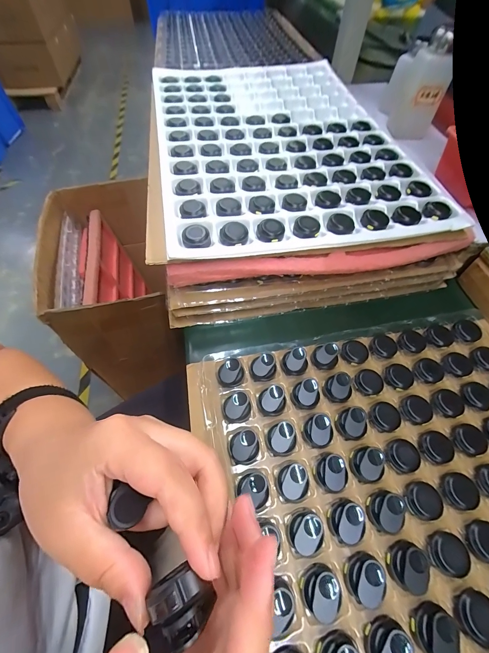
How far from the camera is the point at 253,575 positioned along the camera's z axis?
11.2cm

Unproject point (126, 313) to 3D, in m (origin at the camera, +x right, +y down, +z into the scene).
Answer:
(-0.232, -0.026, 0.547)

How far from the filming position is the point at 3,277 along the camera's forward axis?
1.332 m

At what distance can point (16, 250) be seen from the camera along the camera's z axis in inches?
55.53

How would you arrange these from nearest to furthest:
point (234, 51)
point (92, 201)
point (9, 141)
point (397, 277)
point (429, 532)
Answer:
point (429, 532), point (397, 277), point (234, 51), point (92, 201), point (9, 141)

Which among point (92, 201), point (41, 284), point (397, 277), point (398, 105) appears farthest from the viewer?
point (92, 201)

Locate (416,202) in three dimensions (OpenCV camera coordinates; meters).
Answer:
(0.212, -0.153, 0.343)

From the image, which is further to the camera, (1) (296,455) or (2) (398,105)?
(2) (398,105)

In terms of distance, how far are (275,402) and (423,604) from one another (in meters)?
0.181

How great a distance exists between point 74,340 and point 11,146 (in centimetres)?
224.6

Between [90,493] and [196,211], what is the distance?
0.899 ft

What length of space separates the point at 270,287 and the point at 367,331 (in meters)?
0.130

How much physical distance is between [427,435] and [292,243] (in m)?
0.236

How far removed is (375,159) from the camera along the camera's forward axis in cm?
39.4

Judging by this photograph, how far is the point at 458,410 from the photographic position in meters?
0.289

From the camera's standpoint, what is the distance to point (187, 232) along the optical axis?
294 millimetres

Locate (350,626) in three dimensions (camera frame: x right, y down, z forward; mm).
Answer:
(76, 215, 200)

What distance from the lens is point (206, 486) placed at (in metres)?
0.148

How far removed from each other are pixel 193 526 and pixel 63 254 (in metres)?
0.691

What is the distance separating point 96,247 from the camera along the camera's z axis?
673mm

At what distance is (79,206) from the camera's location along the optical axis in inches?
30.32

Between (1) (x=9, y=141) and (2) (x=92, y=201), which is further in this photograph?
(1) (x=9, y=141)

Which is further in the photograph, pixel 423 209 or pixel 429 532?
pixel 423 209
